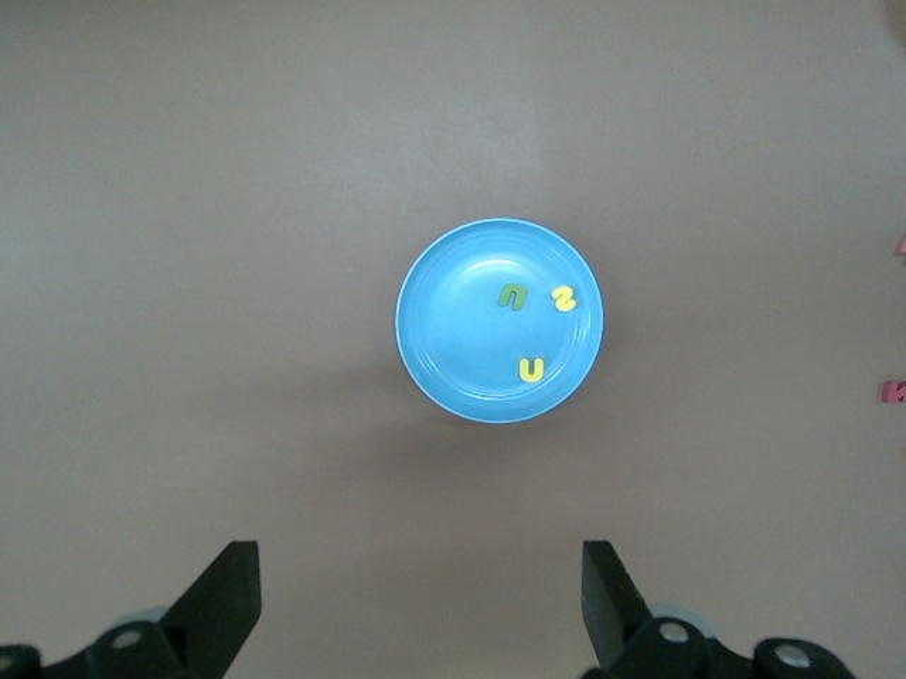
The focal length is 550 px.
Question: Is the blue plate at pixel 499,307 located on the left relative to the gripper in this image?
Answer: No

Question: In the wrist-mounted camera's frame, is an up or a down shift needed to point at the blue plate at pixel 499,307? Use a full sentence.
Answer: In the camera picture, the vertical way to aim at the blue plate at pixel 499,307 is up.

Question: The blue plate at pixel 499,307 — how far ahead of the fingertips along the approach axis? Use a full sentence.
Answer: In the gripper's forward direction, the gap from the tips to the blue plate at pixel 499,307 measures 38.2 centimeters.

